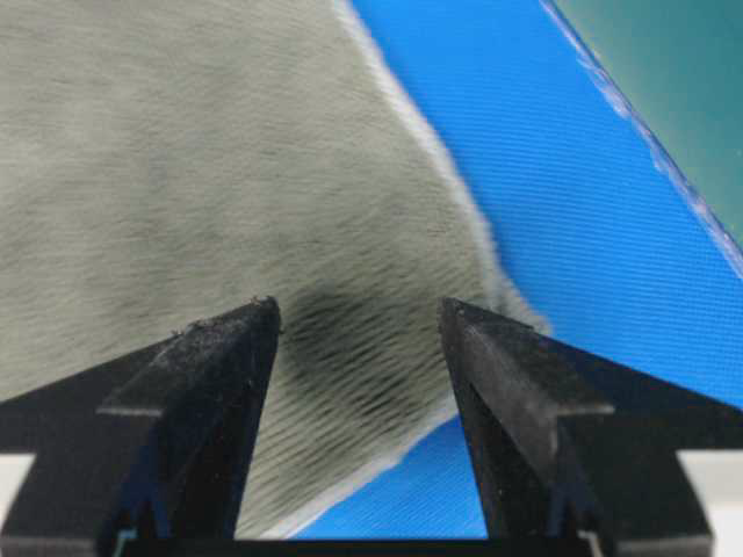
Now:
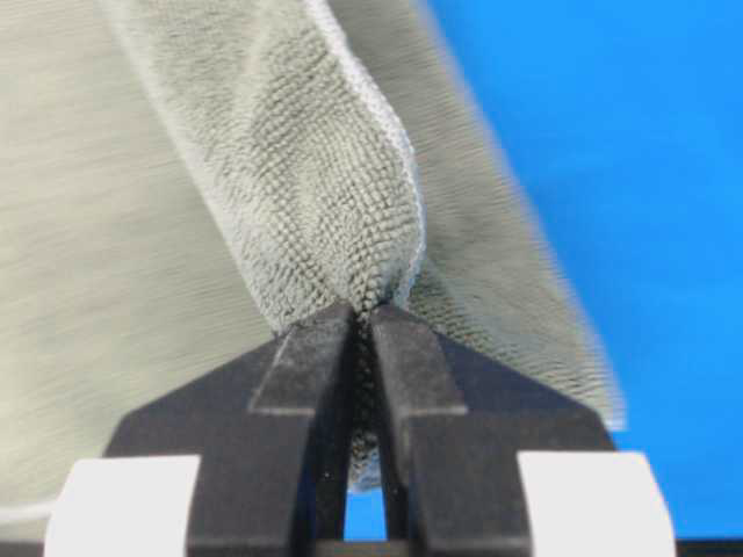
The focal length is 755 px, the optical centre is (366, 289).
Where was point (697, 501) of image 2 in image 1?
out of view
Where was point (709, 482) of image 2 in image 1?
out of view
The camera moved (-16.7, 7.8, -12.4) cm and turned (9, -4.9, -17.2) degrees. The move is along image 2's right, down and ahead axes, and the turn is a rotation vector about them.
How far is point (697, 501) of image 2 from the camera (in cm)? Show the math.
Same point in image 1: out of view, so can't triangulate
Estimated depth ≈ 26.4 cm
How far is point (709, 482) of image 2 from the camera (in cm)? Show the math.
Same point in image 1: out of view, so can't triangulate
Estimated depth ≈ 26.6 cm
